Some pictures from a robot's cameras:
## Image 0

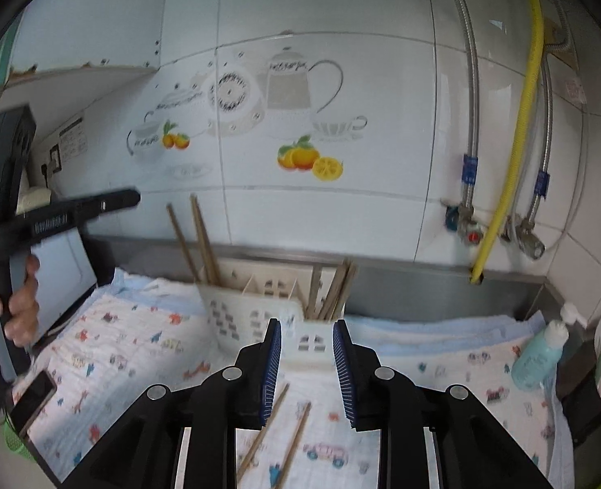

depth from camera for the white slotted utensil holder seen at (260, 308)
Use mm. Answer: Around 292 mm.
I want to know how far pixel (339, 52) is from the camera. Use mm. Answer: Around 278 mm.
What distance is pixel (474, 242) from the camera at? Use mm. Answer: Around 285 mm.
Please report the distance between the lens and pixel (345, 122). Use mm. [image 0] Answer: Around 327 mm.
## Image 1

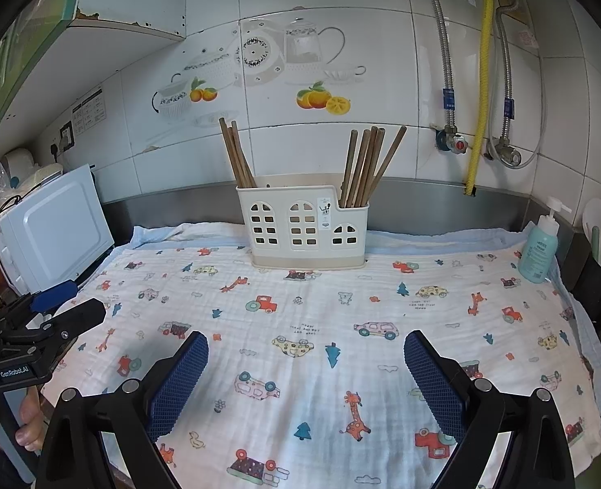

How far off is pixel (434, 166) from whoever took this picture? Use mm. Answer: Around 442 mm.
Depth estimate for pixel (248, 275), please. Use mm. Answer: Around 411 mm.
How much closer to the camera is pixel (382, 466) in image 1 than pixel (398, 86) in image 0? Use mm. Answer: 138 mm.
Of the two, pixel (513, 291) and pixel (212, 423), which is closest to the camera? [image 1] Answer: Pixel (212, 423).
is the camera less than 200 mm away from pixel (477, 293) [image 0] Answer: No.
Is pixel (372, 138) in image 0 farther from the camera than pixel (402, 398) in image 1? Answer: Yes.
